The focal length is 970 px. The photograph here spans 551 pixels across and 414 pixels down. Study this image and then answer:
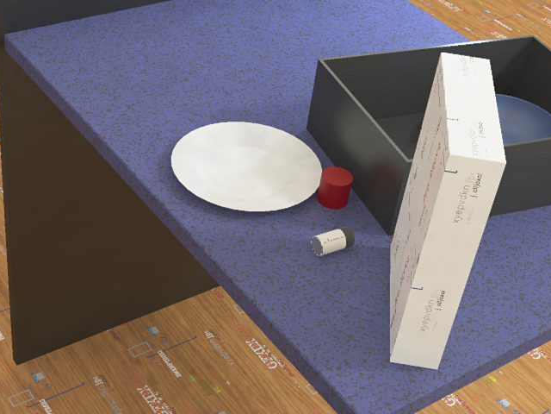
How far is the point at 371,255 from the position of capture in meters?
1.25

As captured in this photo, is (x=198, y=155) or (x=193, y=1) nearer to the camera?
(x=198, y=155)

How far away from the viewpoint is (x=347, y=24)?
1754 millimetres

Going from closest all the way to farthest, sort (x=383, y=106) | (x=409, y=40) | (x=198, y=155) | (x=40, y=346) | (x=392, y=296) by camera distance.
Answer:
(x=392, y=296) < (x=198, y=155) < (x=383, y=106) < (x=409, y=40) < (x=40, y=346)

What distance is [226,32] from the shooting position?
167.5cm

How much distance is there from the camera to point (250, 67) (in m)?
1.59

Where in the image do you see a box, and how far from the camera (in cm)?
(443, 209), 96.8 cm

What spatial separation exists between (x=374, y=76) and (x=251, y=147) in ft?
0.71

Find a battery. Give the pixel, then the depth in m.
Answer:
(332, 241), 1.226 m

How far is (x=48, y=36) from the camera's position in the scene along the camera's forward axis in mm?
1588

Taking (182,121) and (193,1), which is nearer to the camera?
(182,121)

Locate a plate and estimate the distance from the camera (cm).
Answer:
(246, 166), 136.2 cm

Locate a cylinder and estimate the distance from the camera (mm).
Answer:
(334, 188), 1295 mm

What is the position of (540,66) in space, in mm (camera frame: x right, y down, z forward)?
(415, -219, 1529)

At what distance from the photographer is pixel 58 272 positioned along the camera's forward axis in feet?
6.45

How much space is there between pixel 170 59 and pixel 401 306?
682mm

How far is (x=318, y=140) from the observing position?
1431 millimetres

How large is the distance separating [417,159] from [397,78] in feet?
1.17

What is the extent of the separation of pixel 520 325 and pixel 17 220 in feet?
3.34

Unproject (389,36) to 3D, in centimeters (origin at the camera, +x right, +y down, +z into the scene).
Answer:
(20.4, -30.4, 173.7)

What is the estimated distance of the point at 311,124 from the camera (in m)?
1.45
